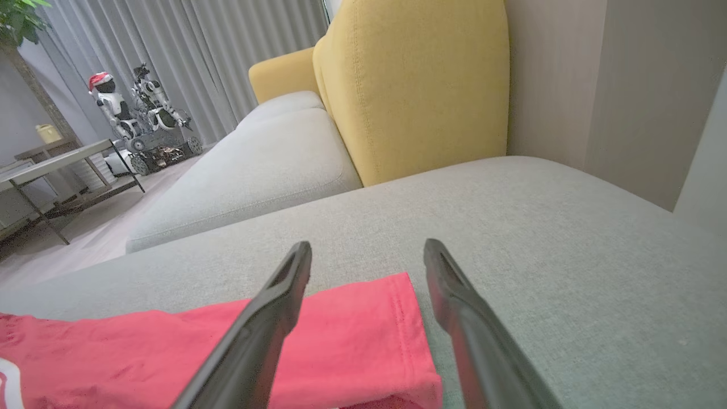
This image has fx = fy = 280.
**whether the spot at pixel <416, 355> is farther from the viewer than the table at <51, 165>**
No

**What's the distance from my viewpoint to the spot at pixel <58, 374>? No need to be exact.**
0.21 m

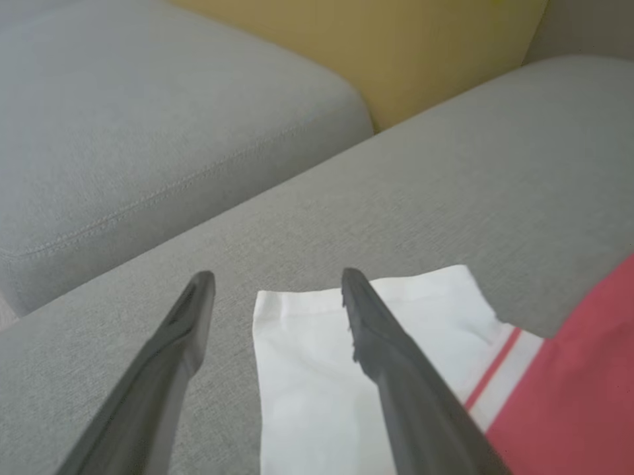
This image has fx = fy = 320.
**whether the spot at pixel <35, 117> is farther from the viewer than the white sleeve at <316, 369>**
Yes

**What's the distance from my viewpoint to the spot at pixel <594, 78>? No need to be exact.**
0.43 m

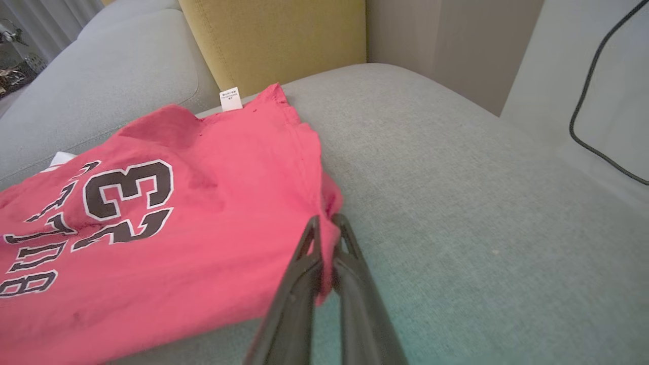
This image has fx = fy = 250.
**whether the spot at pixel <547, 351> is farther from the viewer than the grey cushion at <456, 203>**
No

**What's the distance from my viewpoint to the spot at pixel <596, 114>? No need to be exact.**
0.40 m

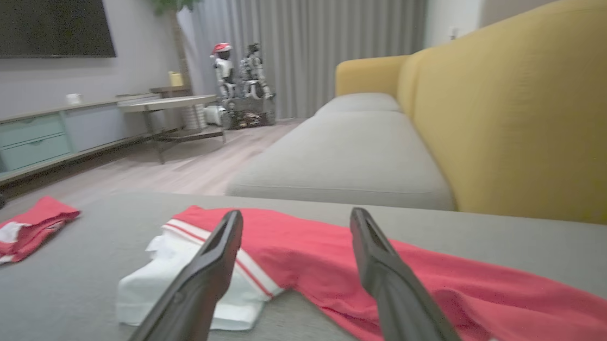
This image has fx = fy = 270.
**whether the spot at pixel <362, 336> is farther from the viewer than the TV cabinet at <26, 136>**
No

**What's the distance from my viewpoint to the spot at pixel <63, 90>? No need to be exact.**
2.17 m

